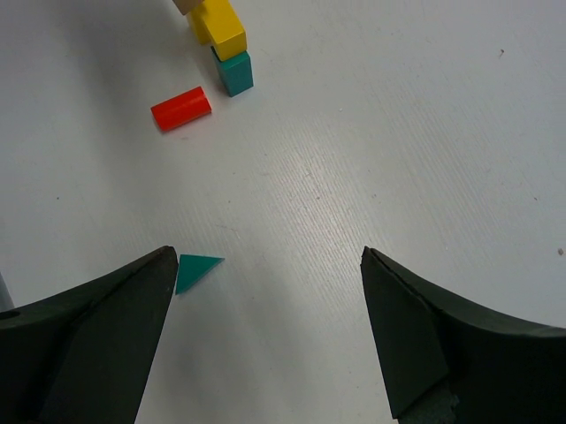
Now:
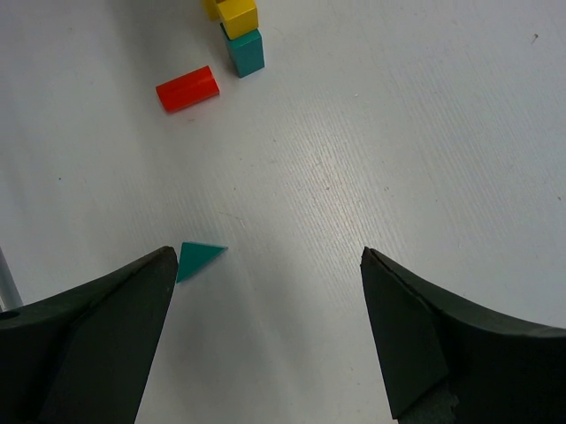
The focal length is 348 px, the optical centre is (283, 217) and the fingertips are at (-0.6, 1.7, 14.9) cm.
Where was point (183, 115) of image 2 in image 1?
[177, 133]
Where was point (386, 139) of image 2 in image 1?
[371, 149]
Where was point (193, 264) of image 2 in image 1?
[190, 276]
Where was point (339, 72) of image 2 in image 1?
[323, 89]
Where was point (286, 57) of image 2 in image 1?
[273, 77]
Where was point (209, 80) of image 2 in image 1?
[201, 100]
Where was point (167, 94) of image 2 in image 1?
[161, 115]
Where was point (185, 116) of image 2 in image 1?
[179, 134]
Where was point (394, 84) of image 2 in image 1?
[376, 98]
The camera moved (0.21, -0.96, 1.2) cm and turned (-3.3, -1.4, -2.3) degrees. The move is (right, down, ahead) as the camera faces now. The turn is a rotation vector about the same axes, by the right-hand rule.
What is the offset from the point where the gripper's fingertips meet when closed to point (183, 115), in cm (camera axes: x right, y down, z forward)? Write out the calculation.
Same point in image 1: (177, 133)
Lens distortion: small
Corrected for the turn = (177, 133) rotated by (3.3, 1.4, 2.3) degrees = (188, 108)
Shift in y = 108 − 115 = -7 px, too small to triangulate
Estimated depth ≈ 31.5 cm
Right of the camera = (x − centre x) × depth / focal length = (183 − 283) × 31.5 / 348 = -9.1 cm
Down from the camera = (y − centre y) × depth / focal length = (115 − 217) × 31.5 / 348 = -9.2 cm
Offset = (right, down, depth) − fingertips = (-9.1, -9.2, 31.5) − (-0.6, 1.7, 14.9) = (-8.5, -10.9, 16.6) cm
Between the fingers? no
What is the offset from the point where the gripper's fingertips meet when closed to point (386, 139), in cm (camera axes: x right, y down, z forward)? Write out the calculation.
Same point in image 1: (371, 149)
Lens distortion: small
Corrected for the turn = (371, 149) rotated by (3.3, 1.4, 2.3) degrees = (384, 131)
Shift in y = 131 − 139 = -8 px, too small to triangulate
Estimated depth ≈ 31.6 cm
Right of the camera = (x − centre x) × depth / focal length = (386 − 283) × 31.6 / 348 = 9.4 cm
Down from the camera = (y − centre y) × depth / focal length = (139 − 217) × 31.6 / 348 = -7.1 cm
Offset = (right, down, depth) − fingertips = (9.4, -7.1, 31.6) − (-0.6, 1.7, 14.9) = (10.0, -8.8, 16.7) cm
Between the fingers? no
